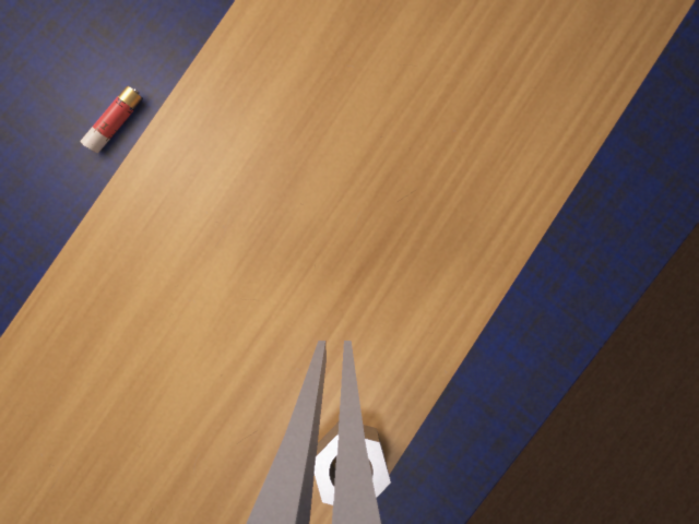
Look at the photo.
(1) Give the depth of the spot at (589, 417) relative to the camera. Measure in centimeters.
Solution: I'd say 99.2cm.
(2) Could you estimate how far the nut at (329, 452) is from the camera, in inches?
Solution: The nut at (329, 452) sits about 8.2in away.
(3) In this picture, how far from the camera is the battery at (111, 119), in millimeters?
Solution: Approximately 227mm.
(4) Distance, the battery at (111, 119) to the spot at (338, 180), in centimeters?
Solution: Best guess: 13.9cm.
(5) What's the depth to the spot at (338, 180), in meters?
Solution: It's roughly 0.235m from the lens.
